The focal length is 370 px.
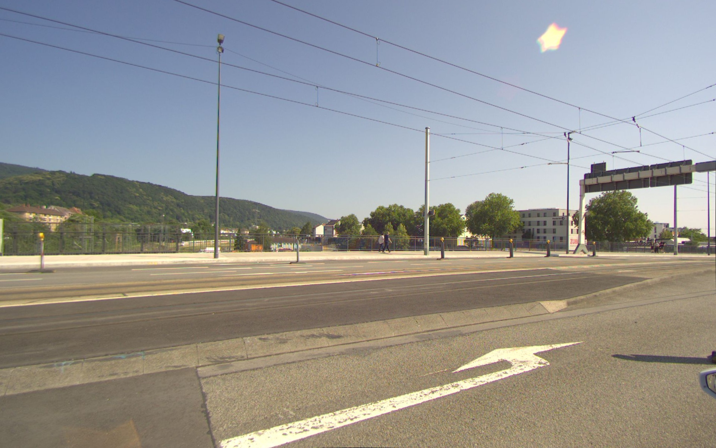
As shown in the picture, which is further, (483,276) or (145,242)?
(145,242)

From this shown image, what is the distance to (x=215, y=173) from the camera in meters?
21.3

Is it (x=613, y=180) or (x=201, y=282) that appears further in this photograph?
(x=613, y=180)

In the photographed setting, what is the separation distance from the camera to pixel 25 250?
2047cm

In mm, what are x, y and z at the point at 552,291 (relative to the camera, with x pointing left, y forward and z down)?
(-4265, 8182, 1376)

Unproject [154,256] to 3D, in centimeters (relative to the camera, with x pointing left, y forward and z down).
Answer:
(1104, 1963, 154)

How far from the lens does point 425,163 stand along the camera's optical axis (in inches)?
1144

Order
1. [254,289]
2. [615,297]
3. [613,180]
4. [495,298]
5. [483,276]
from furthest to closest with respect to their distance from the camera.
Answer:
[613,180] > [483,276] > [615,297] > [254,289] > [495,298]

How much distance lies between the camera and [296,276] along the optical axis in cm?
1046

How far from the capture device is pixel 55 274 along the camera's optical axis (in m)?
12.2

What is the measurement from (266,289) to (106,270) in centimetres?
989

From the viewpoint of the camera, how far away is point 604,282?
968 centimetres

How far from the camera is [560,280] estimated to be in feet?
32.9

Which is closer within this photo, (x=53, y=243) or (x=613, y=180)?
(x=53, y=243)

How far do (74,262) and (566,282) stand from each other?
20.5m

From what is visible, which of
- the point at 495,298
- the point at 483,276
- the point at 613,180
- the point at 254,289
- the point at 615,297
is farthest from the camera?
the point at 613,180

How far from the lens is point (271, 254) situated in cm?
2254

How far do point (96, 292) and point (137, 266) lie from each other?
396 inches

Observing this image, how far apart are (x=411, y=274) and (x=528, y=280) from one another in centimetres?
316

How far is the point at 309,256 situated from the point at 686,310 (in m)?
18.8

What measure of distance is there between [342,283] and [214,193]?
15093 millimetres

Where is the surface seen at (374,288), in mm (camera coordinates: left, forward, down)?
(-302, 8010, 1303)

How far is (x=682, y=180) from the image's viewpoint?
32367mm
